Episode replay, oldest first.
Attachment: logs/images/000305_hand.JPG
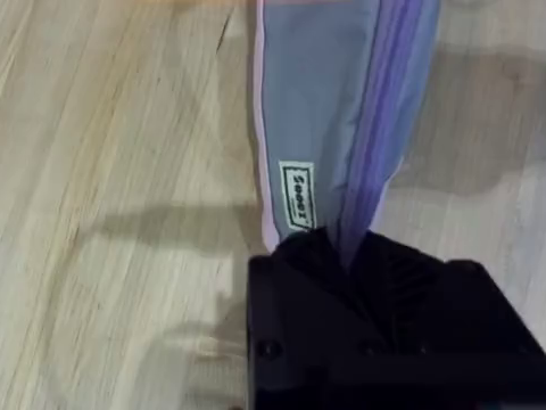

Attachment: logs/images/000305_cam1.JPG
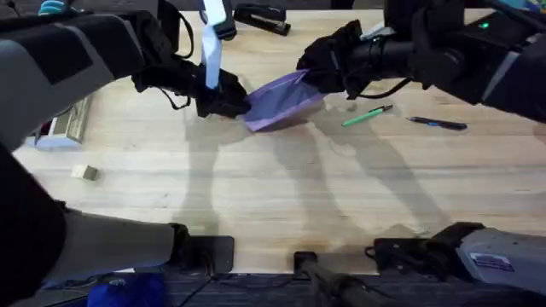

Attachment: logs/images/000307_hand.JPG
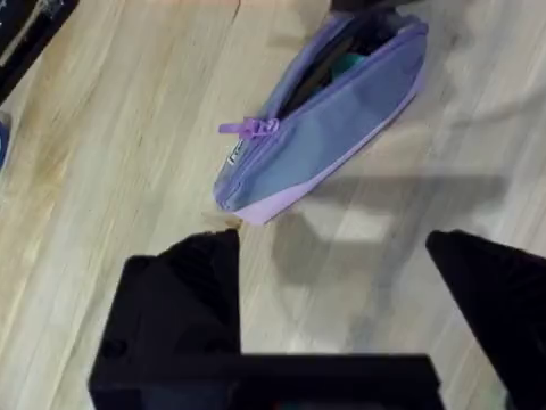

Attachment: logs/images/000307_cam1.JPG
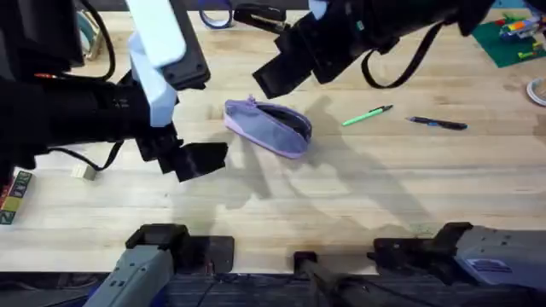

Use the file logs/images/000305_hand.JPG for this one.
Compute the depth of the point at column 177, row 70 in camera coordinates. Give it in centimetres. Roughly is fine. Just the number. 29
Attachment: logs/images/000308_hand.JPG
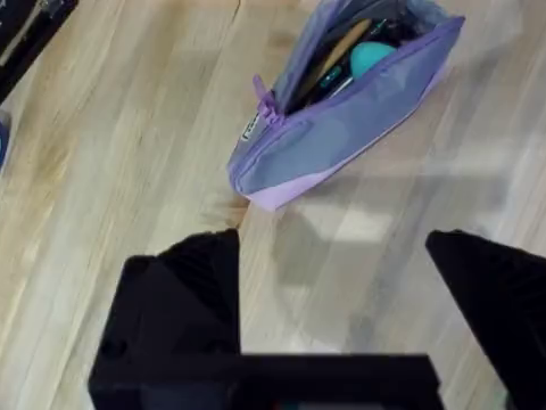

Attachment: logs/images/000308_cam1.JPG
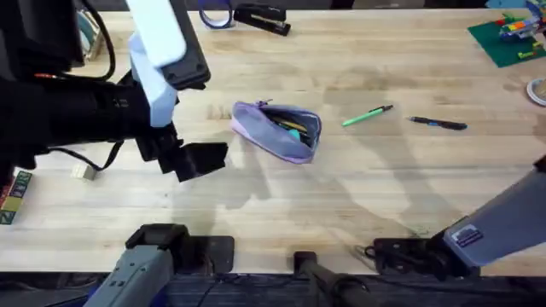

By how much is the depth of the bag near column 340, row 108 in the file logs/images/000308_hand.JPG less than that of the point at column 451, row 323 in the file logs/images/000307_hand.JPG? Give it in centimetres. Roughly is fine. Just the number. 6
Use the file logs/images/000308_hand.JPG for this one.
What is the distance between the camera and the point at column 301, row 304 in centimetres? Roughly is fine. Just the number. 40
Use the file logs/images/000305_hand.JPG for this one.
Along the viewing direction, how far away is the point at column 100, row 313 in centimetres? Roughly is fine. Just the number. 26
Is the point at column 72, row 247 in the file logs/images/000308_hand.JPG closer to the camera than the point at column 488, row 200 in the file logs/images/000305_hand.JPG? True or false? False
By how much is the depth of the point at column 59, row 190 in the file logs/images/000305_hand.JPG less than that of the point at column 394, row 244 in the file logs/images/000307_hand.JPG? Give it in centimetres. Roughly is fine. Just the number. 11
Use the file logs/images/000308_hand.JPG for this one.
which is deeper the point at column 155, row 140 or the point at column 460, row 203 point at column 155, row 140
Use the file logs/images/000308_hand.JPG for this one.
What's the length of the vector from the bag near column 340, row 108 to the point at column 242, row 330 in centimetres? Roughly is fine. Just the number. 24
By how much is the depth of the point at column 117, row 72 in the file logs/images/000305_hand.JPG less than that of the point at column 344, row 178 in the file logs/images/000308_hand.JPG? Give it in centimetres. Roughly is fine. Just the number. 11
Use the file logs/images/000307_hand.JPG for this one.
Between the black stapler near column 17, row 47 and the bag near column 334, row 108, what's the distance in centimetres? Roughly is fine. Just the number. 41
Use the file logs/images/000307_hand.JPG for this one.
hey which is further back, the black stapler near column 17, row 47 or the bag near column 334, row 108 black stapler
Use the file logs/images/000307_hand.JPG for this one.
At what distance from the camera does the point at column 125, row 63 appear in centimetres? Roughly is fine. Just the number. 46
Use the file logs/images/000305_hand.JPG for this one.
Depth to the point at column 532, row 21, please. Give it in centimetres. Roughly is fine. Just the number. 32
